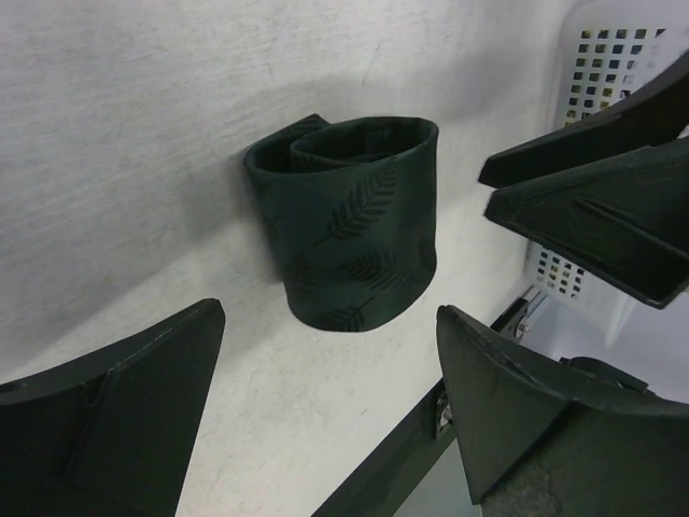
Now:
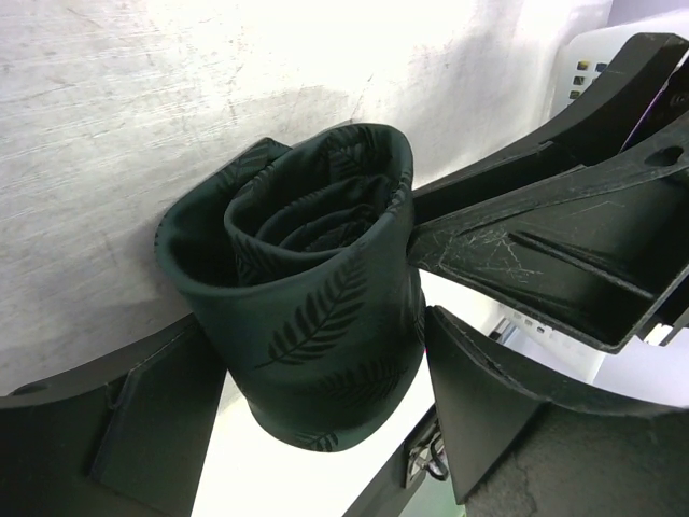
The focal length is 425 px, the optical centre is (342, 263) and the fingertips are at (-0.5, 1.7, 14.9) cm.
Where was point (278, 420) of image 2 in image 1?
[318, 299]
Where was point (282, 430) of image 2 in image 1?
[319, 310]
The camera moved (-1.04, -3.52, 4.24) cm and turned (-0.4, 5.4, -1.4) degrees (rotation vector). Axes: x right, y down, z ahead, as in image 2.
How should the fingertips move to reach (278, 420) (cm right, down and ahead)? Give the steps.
In image 1: (318, 299)
Lens distortion: small
Corrected for the turn = (318, 299) rotated by (0.4, -5.4, 1.4) degrees = (277, 295)
Parallax in y = 295 - 420 = -125 px
Pixels from centre = 295 - 263 = 32 px
Depth = (focal length × move down - pixels from centre × move ahead) / parallax = (425 × (-3.52) - 32 × 4.24) / (-125) = (-1496 - 135.68) / (-125) = -1631.68 / (-125) = 13.1 cm
Right of the camera = (x - centre x) × depth / focal length = (278 - 342) × 13.1 / 425 = -2.0 cm
Down from the camera = (y - centre y) × depth / focal length = (420 - 263) × 13.1 / 425 = 4.8 cm
From the fingertips = (right, down, depth) - fingertips = (-2.0, 4.8, 13.1) - (-0.5, 1.7, 14.9) = (-1.5, 3.1, -1.8) cm
If I closed now, would that point be between the fingertips? maybe
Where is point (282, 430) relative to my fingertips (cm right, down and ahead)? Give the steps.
In image 1: (319, 310)
Lens distortion: small
Corrected for the turn = (319, 310) rotated by (0.4, -5.4, 1.4) degrees = (277, 306)
Parallax in y = 306 - 430 = -124 px
Pixels from centre = 306 - 263 = 43 px
Depth = (focal length × move down - pixels from centre × move ahead) / parallax = (425 × (-3.52) - 43 × 4.24) / (-124) = (-1496 - 182.32) / (-124) = -1678.32 / (-124) = 13.5 cm
Right of the camera = (x - centre x) × depth / focal length = (282 - 342) × 13.5 / 425 = -1.9 cm
Down from the camera = (y - centre y) × depth / focal length = (430 - 263) × 13.5 / 425 = 5.3 cm
From the fingertips = (right, down, depth) - fingertips = (-1.9, 5.3, 13.5) - (-0.5, 1.7, 14.9) = (-1.4, 3.6, -1.4) cm
If I closed now, would that point be between the fingertips? maybe
